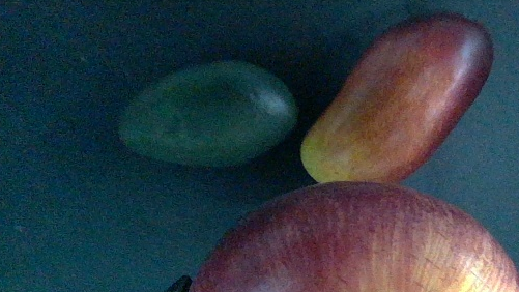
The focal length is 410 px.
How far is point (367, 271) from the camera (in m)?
0.065
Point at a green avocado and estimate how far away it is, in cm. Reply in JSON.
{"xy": [208, 114], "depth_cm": 21.4}
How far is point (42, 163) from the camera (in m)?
0.253
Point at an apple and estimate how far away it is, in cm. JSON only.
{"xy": [348, 247], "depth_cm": 6.6}
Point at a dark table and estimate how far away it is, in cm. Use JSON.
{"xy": [69, 259], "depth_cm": 24.5}
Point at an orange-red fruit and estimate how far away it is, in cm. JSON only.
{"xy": [400, 103], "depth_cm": 20.7}
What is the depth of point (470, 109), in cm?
25.9
